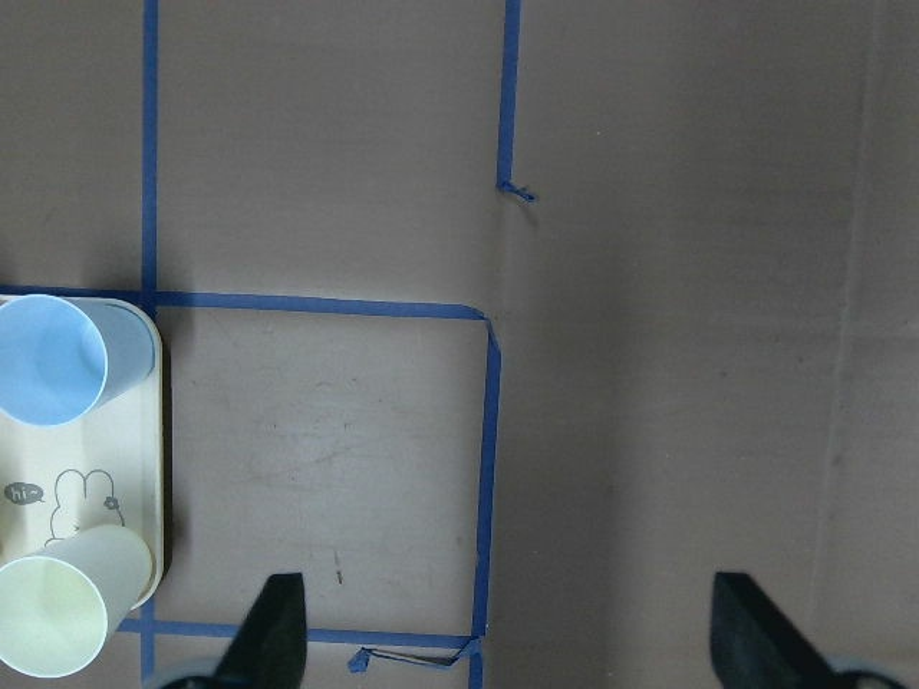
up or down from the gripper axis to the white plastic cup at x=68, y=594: down
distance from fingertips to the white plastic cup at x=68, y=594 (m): 0.427
